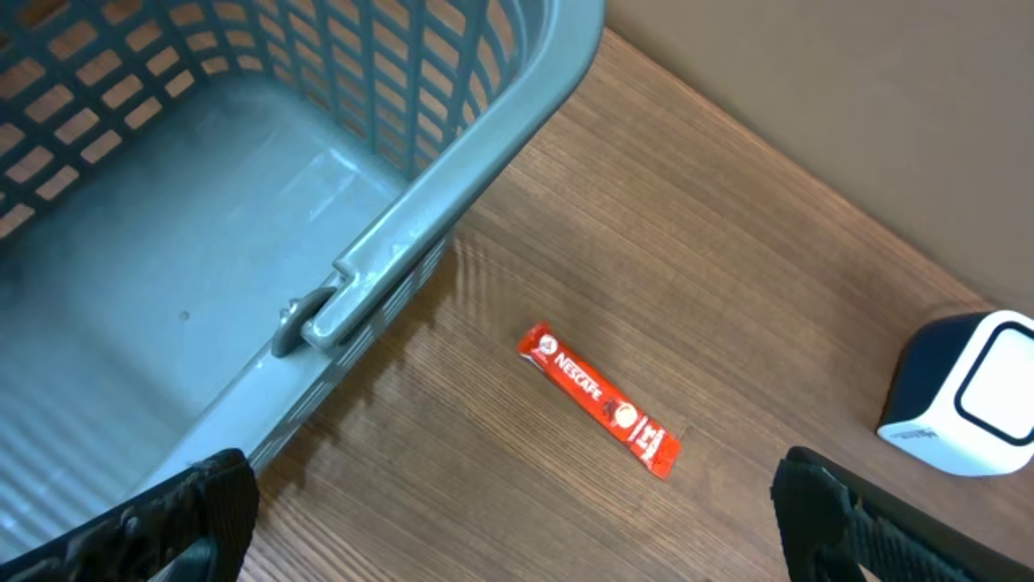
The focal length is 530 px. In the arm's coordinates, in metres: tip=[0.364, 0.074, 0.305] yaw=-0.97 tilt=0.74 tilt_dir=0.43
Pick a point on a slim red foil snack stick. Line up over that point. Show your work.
Slim red foil snack stick: pixel (651, 443)
Spot straight below the gripper: (450, 448)
Gap right in the image: about 0.160 m
Gap up in the image: about 0.004 m
Image right, in the arm's axes = (cos(yaw), sin(yaw)) = (cos(-0.97), sin(-0.97)) = (0.565, -0.825)
Image up, in the arm's axes = (-sin(yaw), cos(yaw)) = (0.825, 0.565)
Move = gap right * image right + gap up * image up = 0.160 * (0.565, -0.825) + 0.004 * (0.825, 0.565) = (0.094, -0.130) m
Target = tip + move = (0.364, 0.074) + (0.094, -0.130) = (0.458, -0.056) m
Length of the move = sqrt(0.094^2 + (-0.130)^2) = 0.160 m
Lined up before moving (within 0.02 m)? 0.160 >= 0.02, so no
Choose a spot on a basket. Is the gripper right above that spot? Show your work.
Basket: pixel (256, 146)
Spot straight below the gripper: (450, 448)
Gap right in the image: about -0.164 m
Gap up in the image: about 0.230 m
Image right, in the arm's axes = (cos(yaw), sin(yaw)) = (cos(-0.97), sin(-0.97)) = (0.565, -0.825)
Image up, in the arm's axes = (-sin(yaw), cos(yaw)) = (0.825, 0.565)
Move = gap right * image right + gap up * image up = -0.164 * (0.565, -0.825) + 0.230 * (0.825, 0.565) = (0.097, 0.265) m
Target = tip + move = (0.364, 0.074) + (0.097, 0.265) = (0.461, 0.339) m
Length of the move = sqrt(0.097^2 + 0.265^2) = 0.282 m
Lined up (within 0.02 m)? 0.282 >= 0.02, so no
